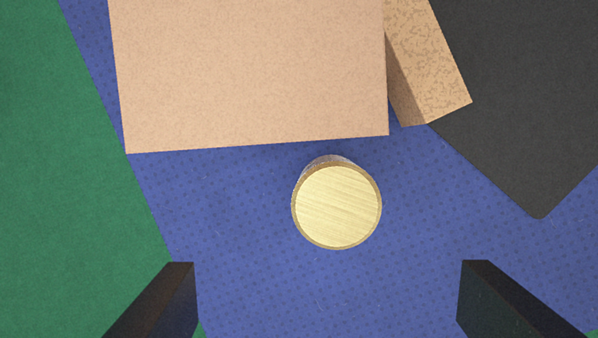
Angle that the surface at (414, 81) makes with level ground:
0°
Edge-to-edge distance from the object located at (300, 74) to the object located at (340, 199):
1.8 centimeters
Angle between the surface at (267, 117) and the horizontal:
0°
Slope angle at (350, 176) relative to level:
0°
